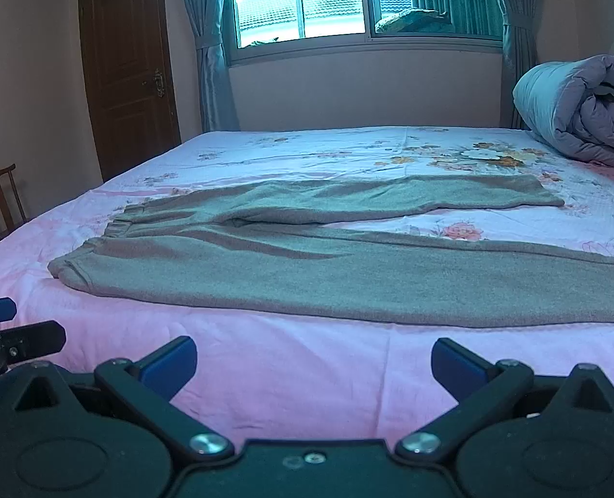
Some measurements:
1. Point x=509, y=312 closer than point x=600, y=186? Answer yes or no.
yes
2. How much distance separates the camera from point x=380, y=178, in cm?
72.6
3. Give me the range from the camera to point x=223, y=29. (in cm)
182.6
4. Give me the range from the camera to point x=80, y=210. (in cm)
80.9
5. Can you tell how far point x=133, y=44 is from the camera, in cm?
193.8
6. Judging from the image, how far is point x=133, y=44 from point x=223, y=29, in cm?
68.4
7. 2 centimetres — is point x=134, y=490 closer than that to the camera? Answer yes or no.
no
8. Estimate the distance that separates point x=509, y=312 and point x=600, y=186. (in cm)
59.1
